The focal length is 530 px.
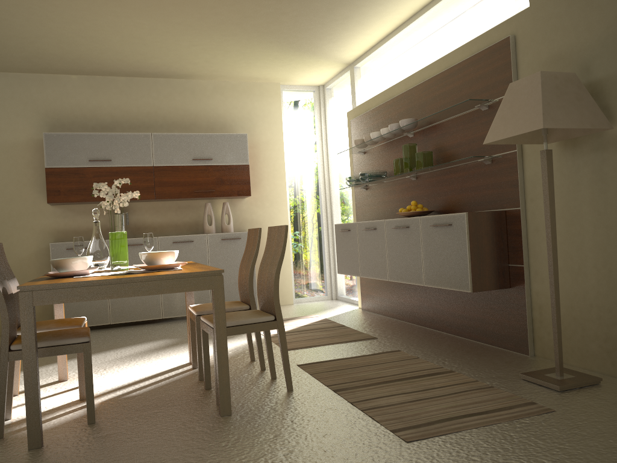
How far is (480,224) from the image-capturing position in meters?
3.82

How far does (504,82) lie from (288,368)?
250 cm

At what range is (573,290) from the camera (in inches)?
134

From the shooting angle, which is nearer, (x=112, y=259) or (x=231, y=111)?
(x=112, y=259)

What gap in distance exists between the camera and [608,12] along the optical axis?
3050 millimetres

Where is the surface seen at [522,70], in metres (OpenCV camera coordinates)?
(1.49, -1.11, 3.71)

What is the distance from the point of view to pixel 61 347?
2.85 m

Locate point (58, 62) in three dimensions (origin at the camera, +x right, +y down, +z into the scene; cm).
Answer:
(-276, -186, 589)

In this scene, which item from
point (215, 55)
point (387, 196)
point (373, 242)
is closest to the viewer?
point (373, 242)

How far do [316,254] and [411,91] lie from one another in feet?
10.0

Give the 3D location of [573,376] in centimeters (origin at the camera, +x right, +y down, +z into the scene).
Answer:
(154, 84, 311)

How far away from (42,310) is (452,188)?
4791 millimetres

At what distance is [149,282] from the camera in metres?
2.77

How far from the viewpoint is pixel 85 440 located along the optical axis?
8.68ft

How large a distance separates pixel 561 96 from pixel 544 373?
5.30 feet

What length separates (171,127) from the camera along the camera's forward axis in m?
6.72

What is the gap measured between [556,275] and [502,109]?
103 cm

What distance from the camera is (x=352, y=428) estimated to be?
259cm

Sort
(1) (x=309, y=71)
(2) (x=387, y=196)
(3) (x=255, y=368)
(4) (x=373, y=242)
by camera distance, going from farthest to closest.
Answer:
(1) (x=309, y=71)
(2) (x=387, y=196)
(4) (x=373, y=242)
(3) (x=255, y=368)

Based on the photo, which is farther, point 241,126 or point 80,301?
point 241,126

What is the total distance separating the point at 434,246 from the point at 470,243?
427mm

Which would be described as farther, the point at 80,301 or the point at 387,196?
the point at 387,196

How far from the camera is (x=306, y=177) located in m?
7.42
